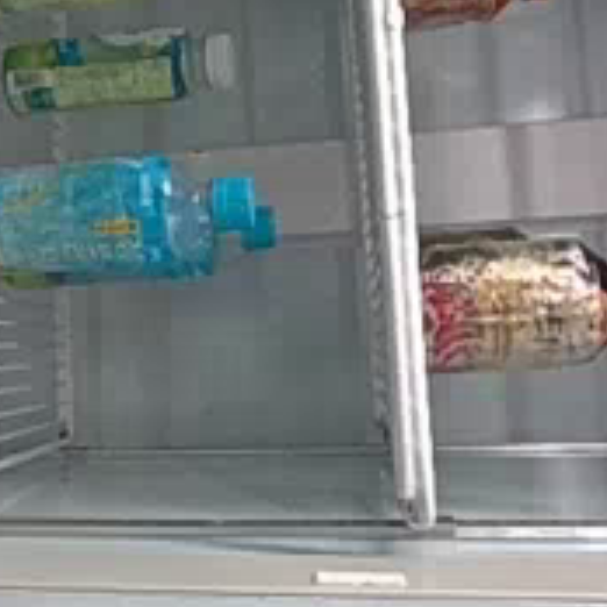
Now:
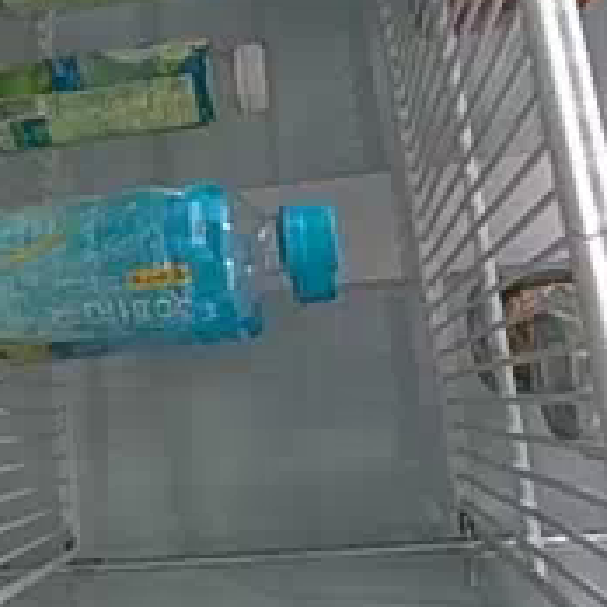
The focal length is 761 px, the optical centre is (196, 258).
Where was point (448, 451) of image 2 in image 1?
[372, 374]
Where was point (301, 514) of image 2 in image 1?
[252, 420]
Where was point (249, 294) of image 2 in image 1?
[185, 243]
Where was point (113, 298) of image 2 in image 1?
[85, 241]
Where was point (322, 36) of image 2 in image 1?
[297, 17]
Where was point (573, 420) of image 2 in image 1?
hidden
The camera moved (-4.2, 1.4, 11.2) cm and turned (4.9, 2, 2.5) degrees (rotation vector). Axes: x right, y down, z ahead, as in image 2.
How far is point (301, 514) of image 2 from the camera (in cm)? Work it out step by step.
In image 1: (252, 420)
Lens distortion: small
Without the rotation = (252, 420) rotated by (-4.9, -2, -2.5) degrees = (235, 487)
Disparity in x = 235 − 301 = -66 px
Pixels from centre = 235 − 196 = 39 px
Depth = (focal length × move right − pixels from centre × move ahead) ÷ disparity = (761 × (-4.2) − 39 × 11.2) ÷ (-66) = (-3196.2 − 436.8) ÷ (-66) = -3633 ÷ (-66) = 55.0 cm
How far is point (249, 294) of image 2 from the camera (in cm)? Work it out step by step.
In image 1: (185, 243)
Lens distortion: small
Without the rotation = (185, 243) rotated by (-4.9, -2, -2.5) degrees = (159, 309)
Disparity in x = 159 − 249 = -90 px
Pixels from centre = 159 − 196 = -37 px
Depth = (focal length × move right − pixels from centre × move ahead) ÷ disparity = (761 × (-4.2) − (-37) × 11.2) ÷ (-90) = (-3196.2 − (-414.4)) ÷ (-90) = -2781.8 ÷ (-90) = 30.9 cm
